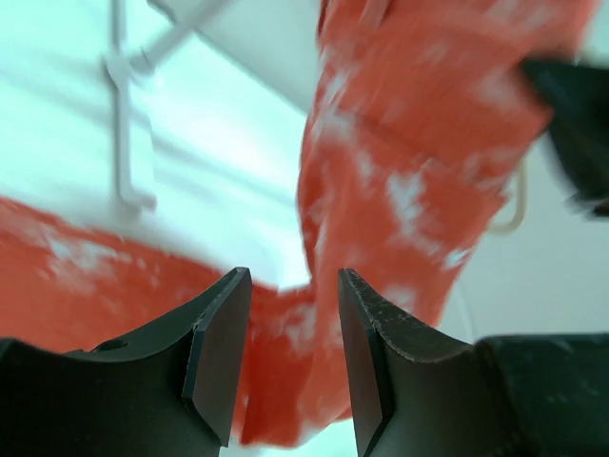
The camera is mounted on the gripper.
**Question:** What distance separates the spot at pixel (33, 269) from the camera? [cm] Round it. Number only.
**Answer:** 29

**Question:** What distance separates the spot at pixel (552, 308) from the camera? [cm] Round it. Number only.
**Answer:** 68

**Question:** What distance separates the spot at pixel (424, 193) from the camera? [cm] Round it. Number only.
**Answer:** 22

**Question:** What distance separates the spot at pixel (105, 275) from the camera? [cm] Round it. Number only.
**Answer:** 32

**Question:** What distance separates the spot at pixel (374, 98) from the camera? [cm] Round it. Number only.
**Answer:** 22

**Question:** What distance separates the spot at pixel (210, 143) from the camera? [cm] Round it. Number only.
**Answer:** 54

